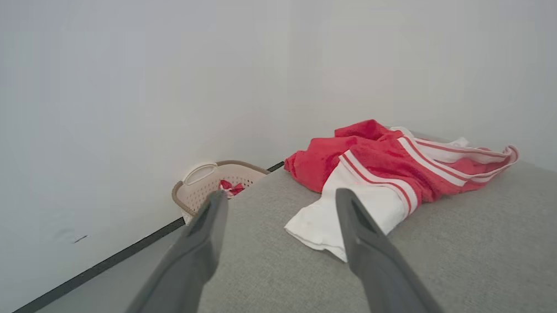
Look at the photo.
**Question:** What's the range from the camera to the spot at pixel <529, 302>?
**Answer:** Somewhere near 203 millimetres.

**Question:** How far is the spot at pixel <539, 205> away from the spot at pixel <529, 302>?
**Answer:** 134 millimetres

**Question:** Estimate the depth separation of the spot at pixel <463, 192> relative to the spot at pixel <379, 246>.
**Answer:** The gap is 232 millimetres.

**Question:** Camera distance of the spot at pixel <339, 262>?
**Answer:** Its depth is about 250 millimetres.

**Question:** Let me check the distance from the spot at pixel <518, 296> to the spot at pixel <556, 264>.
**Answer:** Somewhere around 57 millimetres.

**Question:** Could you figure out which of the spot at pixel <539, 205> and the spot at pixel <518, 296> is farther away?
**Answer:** The spot at pixel <539, 205> is further away.

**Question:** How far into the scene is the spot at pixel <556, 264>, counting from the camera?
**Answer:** The depth is 224 millimetres.

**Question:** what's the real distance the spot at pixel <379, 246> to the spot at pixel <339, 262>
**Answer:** They're about 191 millimetres apart.

